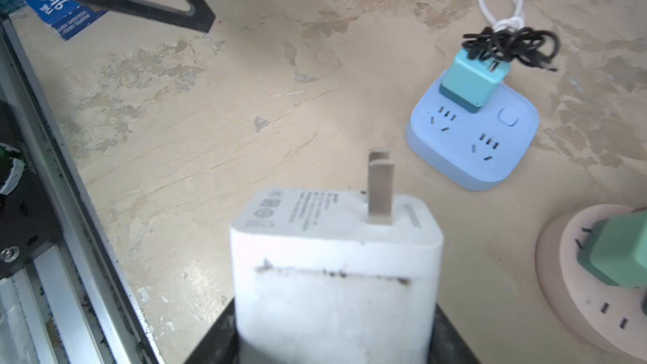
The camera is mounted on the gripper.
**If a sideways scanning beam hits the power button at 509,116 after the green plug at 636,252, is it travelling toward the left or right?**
Left

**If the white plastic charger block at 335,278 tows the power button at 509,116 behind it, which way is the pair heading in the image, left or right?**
Left

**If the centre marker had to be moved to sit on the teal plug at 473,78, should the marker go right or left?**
Right

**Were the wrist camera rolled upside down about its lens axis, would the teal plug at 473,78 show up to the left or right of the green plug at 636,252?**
Right

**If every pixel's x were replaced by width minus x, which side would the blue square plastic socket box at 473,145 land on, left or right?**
Left

